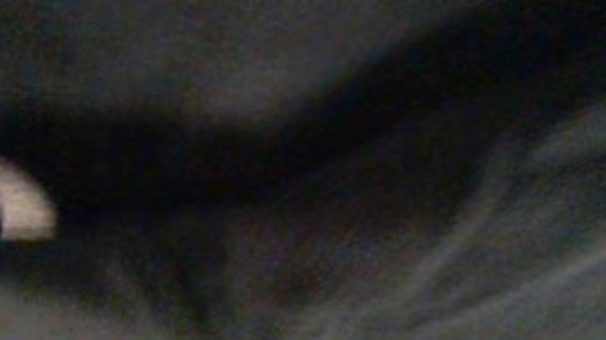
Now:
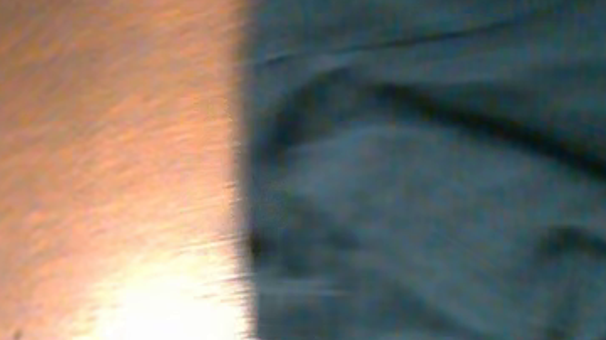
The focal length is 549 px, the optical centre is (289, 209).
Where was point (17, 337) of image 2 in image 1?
out of view
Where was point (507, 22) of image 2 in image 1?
out of view
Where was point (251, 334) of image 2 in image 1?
out of view
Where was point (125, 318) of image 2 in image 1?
out of view
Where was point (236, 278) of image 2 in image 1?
out of view
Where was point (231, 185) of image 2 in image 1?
out of view
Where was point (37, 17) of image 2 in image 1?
out of view
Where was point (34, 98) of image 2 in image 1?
out of view
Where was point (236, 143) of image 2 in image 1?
out of view
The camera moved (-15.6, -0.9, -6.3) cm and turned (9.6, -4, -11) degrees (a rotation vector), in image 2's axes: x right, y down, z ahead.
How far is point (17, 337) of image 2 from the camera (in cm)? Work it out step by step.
In image 1: out of view, so can't triangulate
Depth by eye: about 21.1 cm
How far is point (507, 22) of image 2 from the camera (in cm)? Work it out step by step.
In image 1: out of view, so can't triangulate
Depth by eye: about 13.4 cm
